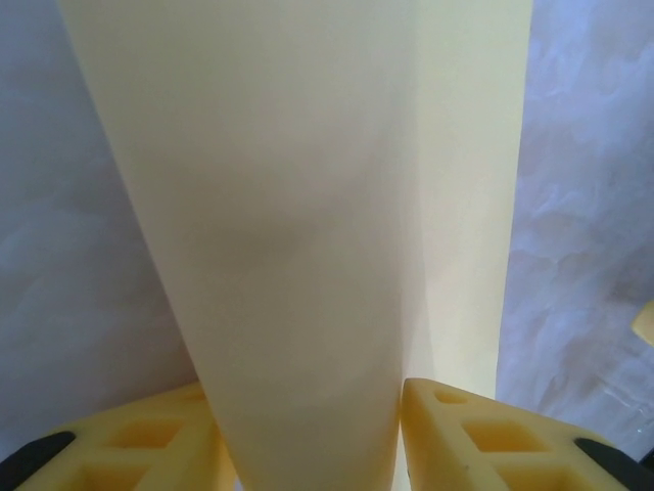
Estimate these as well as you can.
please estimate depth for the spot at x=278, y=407 71 millimeters
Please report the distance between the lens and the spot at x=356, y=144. 70 millimeters
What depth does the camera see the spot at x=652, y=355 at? 231 millimeters
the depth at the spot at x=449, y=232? 104 millimeters
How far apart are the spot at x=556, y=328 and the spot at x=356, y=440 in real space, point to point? 119 millimeters
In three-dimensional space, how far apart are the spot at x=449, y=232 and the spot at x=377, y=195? 35 millimeters
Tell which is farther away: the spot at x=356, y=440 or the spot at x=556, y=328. The spot at x=556, y=328
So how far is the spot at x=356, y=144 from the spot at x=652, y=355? 259 millimeters
